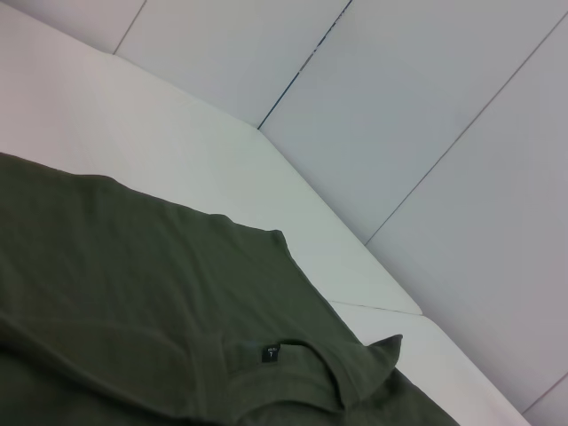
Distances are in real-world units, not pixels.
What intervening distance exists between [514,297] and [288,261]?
423 millimetres

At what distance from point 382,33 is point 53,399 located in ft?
3.33

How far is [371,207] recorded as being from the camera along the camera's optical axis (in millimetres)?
1075

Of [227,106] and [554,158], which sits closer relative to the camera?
[554,158]

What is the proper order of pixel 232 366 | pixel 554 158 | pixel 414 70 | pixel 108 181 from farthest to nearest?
1. pixel 414 70
2. pixel 554 158
3. pixel 108 181
4. pixel 232 366

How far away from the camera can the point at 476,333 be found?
0.92m

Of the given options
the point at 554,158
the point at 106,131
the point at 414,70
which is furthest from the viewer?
the point at 414,70

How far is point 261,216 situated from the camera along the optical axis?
0.78m

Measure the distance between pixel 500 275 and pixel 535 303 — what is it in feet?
0.22

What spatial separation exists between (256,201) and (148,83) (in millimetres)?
320

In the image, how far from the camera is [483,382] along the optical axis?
2.675 feet

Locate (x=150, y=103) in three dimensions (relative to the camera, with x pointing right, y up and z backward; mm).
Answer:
(-206, 183, -876)

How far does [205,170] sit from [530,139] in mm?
550

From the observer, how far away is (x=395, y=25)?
1.11 meters

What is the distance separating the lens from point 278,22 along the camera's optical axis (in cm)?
111.7

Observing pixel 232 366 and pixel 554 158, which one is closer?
pixel 232 366

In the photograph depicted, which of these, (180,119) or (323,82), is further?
(323,82)

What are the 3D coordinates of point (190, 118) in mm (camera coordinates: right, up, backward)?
(-156, 175, -961)

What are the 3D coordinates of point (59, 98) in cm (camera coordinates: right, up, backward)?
(-26.3, 14.3, -65.8)

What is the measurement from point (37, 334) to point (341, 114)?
92.0 cm

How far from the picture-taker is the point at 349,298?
0.74 m

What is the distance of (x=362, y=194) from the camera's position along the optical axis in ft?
3.58

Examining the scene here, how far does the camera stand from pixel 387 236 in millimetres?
1044
